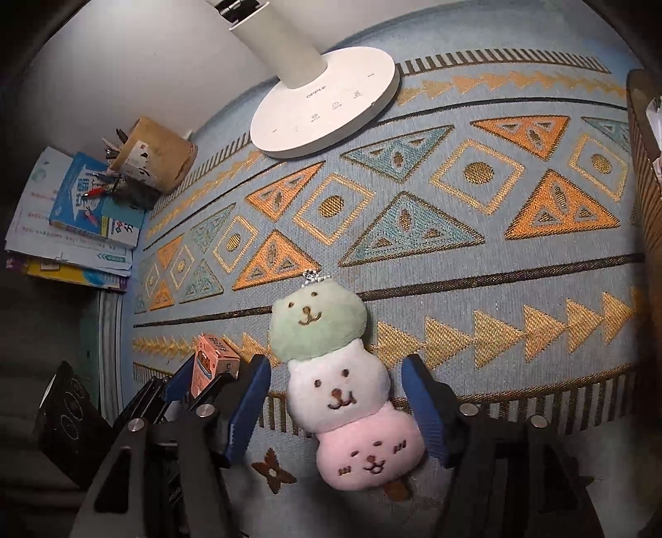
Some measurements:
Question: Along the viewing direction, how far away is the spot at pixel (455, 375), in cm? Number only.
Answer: 11

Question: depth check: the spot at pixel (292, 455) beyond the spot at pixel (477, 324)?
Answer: yes

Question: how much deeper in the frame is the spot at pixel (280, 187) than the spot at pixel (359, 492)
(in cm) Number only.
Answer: 7

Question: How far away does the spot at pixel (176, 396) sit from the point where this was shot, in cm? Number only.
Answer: 17

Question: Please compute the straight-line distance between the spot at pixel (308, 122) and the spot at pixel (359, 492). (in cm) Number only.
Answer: 27

